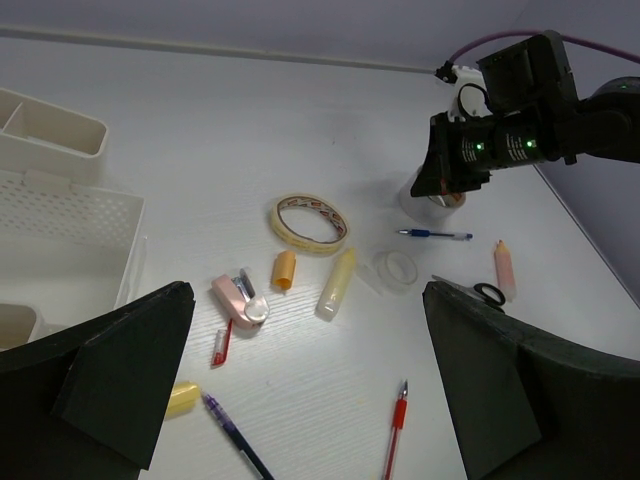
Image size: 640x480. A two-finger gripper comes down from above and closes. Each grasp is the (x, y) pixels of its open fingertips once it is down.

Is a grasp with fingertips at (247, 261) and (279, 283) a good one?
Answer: No

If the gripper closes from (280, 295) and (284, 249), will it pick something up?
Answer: Yes

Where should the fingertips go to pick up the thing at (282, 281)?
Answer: [[263, 267], [300, 275]]

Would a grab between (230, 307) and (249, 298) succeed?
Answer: No

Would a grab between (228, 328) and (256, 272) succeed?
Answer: Yes

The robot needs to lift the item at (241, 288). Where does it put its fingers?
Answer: [[205, 313], [273, 295]]

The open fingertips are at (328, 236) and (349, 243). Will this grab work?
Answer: Yes

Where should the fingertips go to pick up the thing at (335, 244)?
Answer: [[269, 199], [291, 212]]

